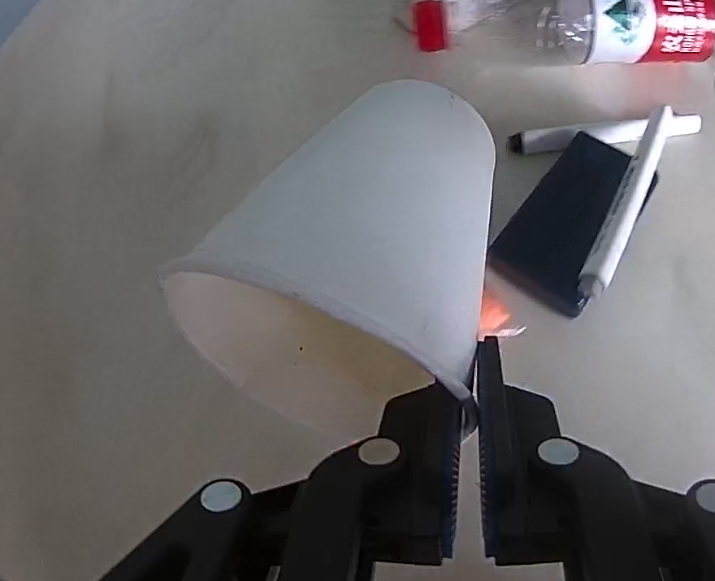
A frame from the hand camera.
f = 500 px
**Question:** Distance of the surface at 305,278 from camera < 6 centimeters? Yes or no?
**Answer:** No

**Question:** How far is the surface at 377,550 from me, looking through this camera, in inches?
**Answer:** Around 2.9 inches.

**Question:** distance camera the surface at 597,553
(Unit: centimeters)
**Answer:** It's roughly 5.6 centimeters from the lens.

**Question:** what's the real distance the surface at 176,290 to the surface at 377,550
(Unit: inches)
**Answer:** Roughly 3.1 inches.

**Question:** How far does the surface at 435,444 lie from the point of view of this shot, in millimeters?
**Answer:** It's roughly 89 millimeters from the lens.

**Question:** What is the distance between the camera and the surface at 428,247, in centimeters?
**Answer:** Looks like 11.2 centimeters.

